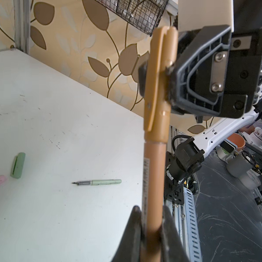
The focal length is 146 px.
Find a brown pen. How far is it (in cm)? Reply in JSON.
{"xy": [152, 177], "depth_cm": 6.9}
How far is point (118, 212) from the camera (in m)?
0.359
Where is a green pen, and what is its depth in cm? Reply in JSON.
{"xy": [99, 182], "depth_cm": 38.2}
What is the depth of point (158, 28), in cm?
7.1
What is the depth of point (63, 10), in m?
0.578
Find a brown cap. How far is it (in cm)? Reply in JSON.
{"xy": [159, 90], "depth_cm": 7.1}
